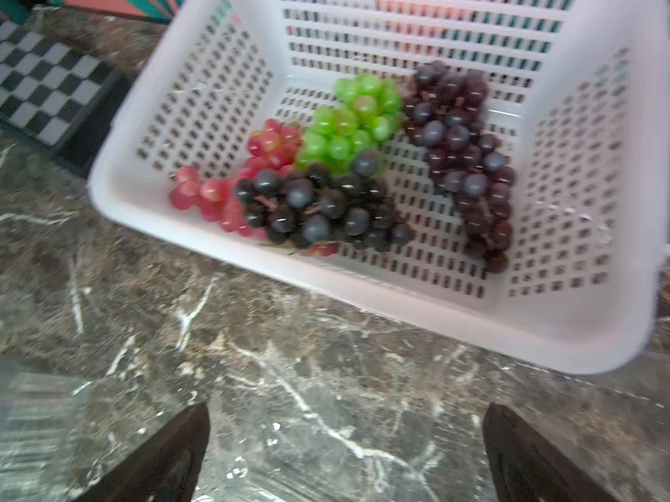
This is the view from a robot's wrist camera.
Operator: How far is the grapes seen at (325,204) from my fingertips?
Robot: 4.9 in
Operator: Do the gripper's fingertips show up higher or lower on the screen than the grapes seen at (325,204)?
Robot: lower
